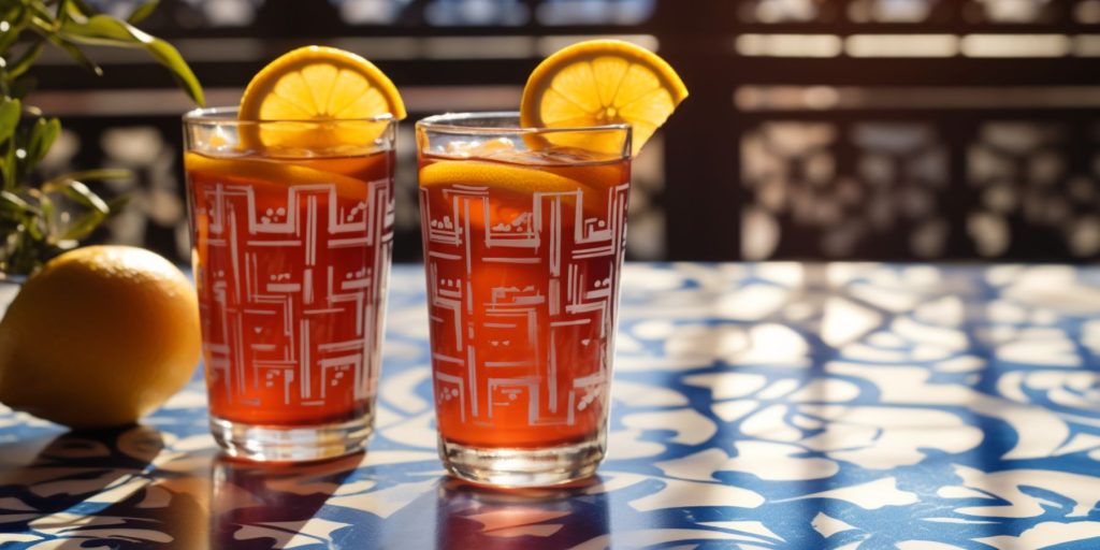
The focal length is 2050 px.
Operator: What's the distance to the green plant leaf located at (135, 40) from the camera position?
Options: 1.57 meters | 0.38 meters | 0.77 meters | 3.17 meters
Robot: 0.77 meters
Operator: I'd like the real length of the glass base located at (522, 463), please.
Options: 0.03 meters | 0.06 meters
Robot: 0.06 meters
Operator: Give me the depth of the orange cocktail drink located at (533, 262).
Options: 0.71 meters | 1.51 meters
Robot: 0.71 meters
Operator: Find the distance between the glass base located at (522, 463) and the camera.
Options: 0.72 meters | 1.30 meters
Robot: 0.72 meters
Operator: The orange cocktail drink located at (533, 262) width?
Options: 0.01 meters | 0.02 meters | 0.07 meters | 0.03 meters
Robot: 0.07 meters
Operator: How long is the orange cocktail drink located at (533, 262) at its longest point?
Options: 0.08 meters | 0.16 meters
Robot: 0.16 meters
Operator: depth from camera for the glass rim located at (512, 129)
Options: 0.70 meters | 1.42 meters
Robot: 0.70 meters
